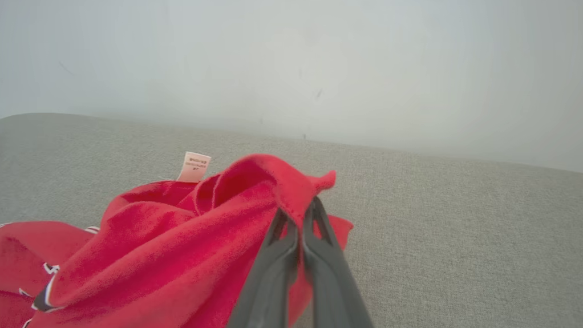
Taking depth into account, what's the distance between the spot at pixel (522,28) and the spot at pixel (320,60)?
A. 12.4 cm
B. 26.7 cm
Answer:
B. 26.7 cm
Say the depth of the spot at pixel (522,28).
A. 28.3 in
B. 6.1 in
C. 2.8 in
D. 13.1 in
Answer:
D. 13.1 in
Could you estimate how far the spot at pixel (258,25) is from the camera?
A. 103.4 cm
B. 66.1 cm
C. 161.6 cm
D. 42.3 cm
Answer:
D. 42.3 cm
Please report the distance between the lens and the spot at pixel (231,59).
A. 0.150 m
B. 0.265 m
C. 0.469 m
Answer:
C. 0.469 m
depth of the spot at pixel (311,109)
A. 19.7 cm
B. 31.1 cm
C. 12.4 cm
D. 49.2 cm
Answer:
D. 49.2 cm
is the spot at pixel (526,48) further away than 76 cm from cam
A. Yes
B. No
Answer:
B. No
